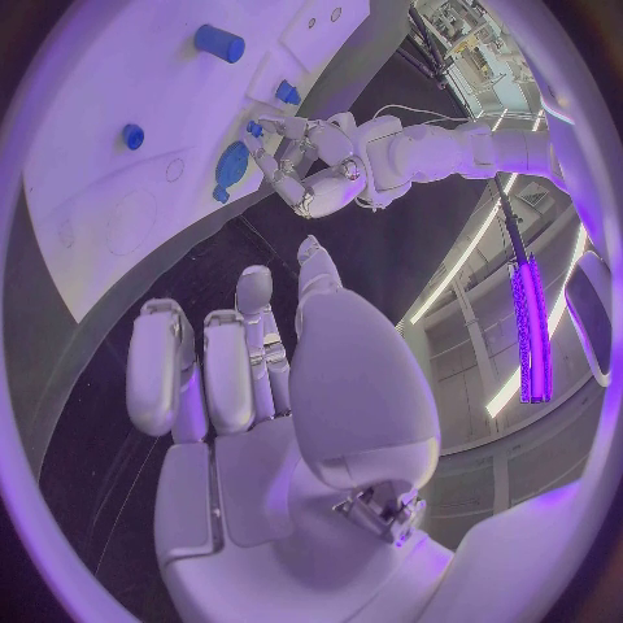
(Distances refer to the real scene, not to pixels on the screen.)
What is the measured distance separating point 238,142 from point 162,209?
0.14 m

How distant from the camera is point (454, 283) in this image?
2.35 metres

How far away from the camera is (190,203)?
0.716 ft

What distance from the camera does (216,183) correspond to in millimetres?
247

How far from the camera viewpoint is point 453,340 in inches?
90.03

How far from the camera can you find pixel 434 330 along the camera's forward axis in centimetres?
271.6

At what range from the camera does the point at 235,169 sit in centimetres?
25.1

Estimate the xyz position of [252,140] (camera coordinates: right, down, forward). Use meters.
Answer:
(-0.082, -0.209, 0.215)

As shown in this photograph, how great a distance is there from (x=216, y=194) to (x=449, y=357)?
3314mm

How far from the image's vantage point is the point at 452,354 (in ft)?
7.31

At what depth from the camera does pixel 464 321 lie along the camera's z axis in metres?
2.19

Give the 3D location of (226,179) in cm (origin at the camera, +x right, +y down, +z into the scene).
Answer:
(-13.3, -17.6, 24.8)

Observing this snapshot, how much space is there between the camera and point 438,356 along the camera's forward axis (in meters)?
2.46

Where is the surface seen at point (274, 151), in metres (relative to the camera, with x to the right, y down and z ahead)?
(-0.074, -0.302, 0.347)
